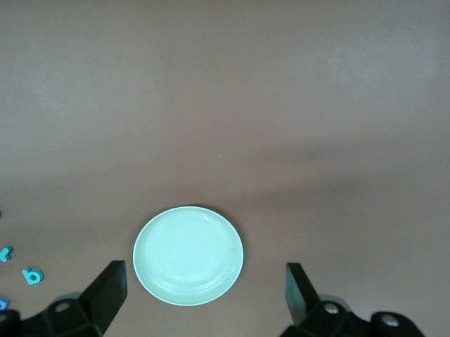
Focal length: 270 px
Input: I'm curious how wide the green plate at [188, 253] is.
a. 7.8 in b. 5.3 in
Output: a
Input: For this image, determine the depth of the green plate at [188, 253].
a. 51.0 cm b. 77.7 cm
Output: a
